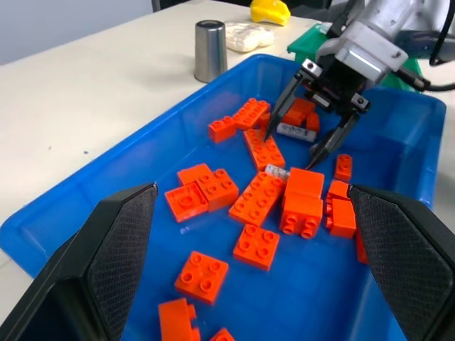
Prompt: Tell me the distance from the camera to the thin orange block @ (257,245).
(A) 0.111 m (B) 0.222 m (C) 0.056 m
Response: B

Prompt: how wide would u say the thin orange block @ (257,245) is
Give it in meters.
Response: 0.030 m

